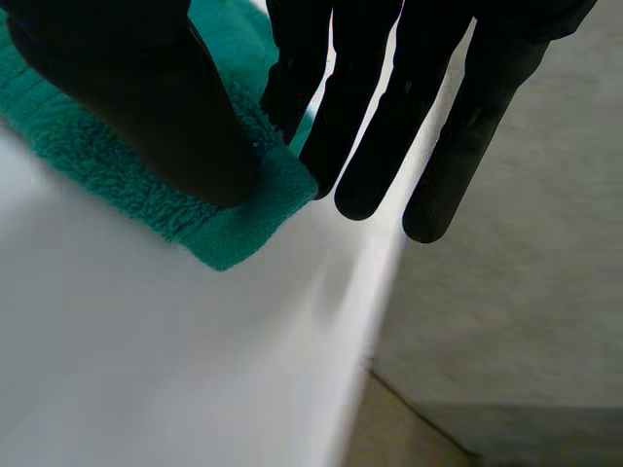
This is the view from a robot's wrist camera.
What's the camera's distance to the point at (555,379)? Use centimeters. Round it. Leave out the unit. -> 91
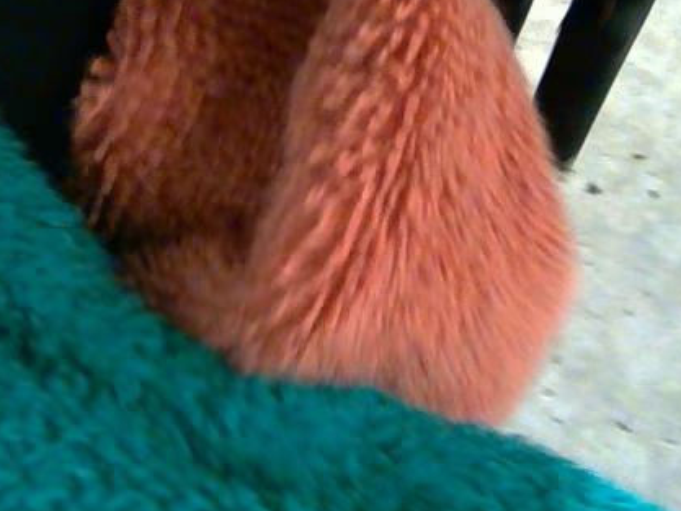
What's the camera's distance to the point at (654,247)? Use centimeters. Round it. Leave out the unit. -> 47
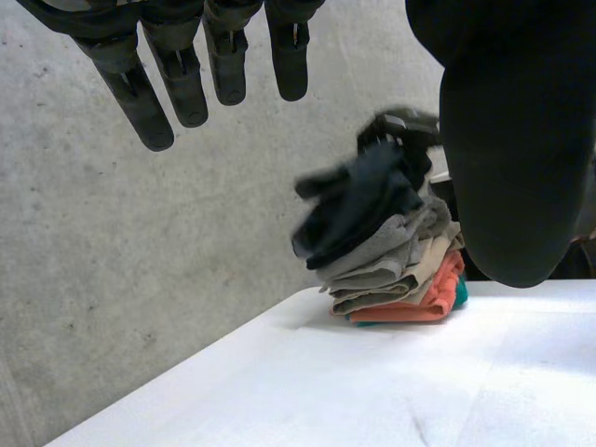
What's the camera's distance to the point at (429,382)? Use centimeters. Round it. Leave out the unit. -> 44
